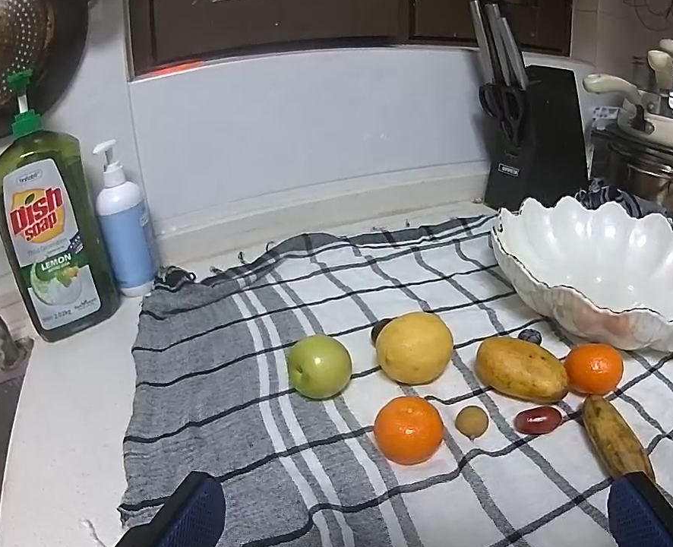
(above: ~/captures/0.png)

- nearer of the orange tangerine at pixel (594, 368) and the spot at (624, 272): the orange tangerine at pixel (594, 368)
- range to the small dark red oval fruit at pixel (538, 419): 29.1 cm
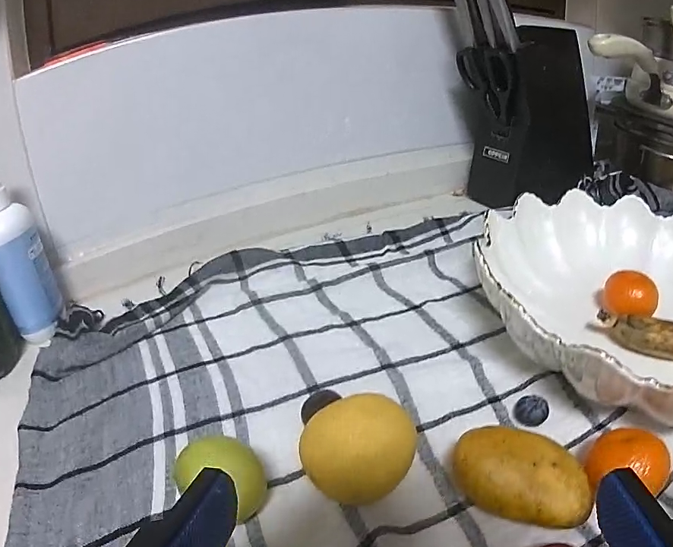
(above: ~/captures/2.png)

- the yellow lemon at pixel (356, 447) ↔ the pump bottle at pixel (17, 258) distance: 35.8 cm
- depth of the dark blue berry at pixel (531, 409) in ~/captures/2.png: 25.3 cm
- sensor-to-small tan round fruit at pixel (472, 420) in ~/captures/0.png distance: 29.6 cm
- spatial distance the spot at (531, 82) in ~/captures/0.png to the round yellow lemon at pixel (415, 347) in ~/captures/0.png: 46.0 cm
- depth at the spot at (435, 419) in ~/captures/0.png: 28.4 cm
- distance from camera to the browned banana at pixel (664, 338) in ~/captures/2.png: 26.6 cm
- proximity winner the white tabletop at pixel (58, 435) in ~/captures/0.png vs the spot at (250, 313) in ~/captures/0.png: the white tabletop at pixel (58, 435) in ~/captures/0.png
